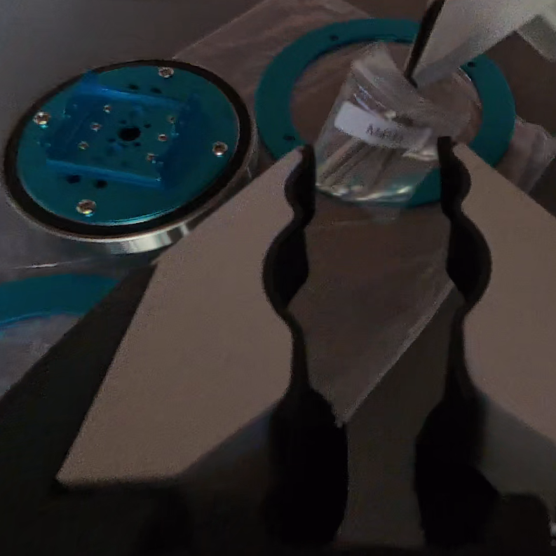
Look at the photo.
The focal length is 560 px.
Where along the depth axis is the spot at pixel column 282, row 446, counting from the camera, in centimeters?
approx. 7.6 centimeters
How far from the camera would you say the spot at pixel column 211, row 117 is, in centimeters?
approx. 22.9 centimeters
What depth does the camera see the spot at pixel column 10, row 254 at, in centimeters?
approx. 23.1 centimeters
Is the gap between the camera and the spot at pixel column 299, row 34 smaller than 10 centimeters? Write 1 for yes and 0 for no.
0
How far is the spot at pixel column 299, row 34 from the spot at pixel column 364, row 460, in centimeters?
approx. 20.5 centimeters
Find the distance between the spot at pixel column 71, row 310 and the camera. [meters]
approx. 0.216 meters
